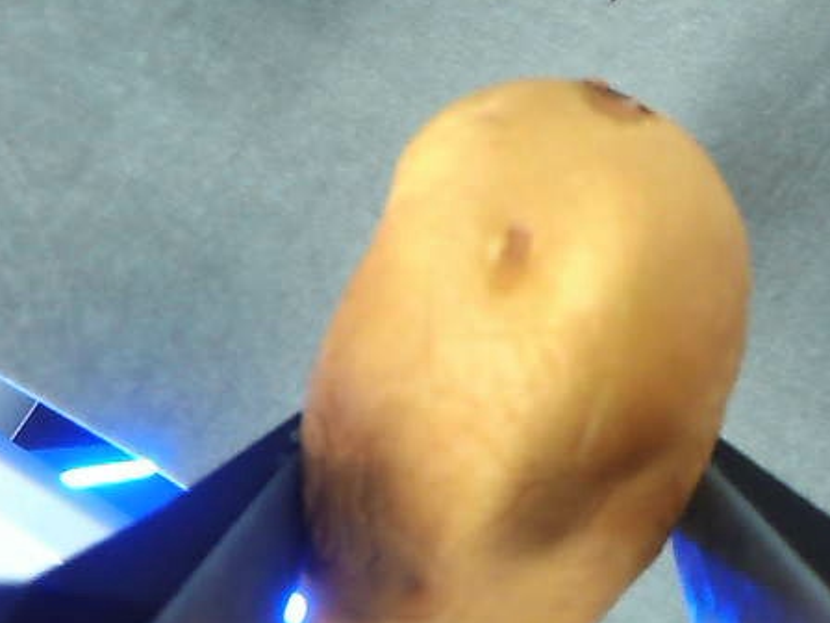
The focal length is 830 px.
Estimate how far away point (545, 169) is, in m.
0.089
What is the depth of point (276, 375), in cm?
32.7
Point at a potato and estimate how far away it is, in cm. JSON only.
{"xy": [527, 368], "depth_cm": 8.3}
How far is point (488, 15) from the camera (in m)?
0.342
